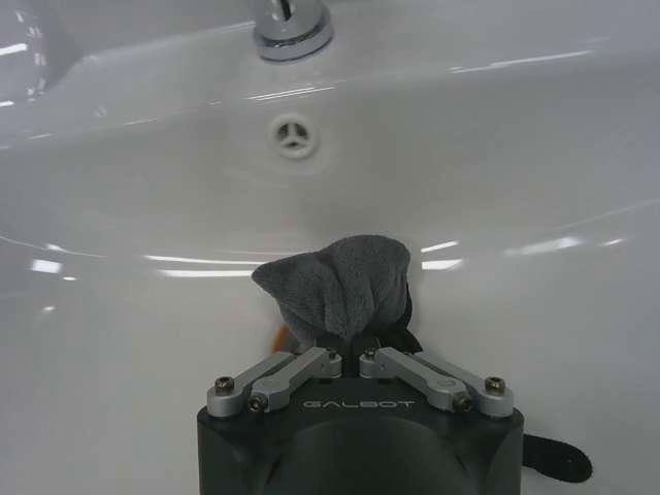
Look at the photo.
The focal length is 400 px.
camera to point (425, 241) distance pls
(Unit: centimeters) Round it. 26 centimeters
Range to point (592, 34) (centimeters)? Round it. 20 centimeters
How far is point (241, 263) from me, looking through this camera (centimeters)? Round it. 28 centimeters
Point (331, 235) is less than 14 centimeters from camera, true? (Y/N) N
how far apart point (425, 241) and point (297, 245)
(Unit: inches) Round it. 3 inches
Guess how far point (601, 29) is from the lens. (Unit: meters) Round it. 0.20 meters
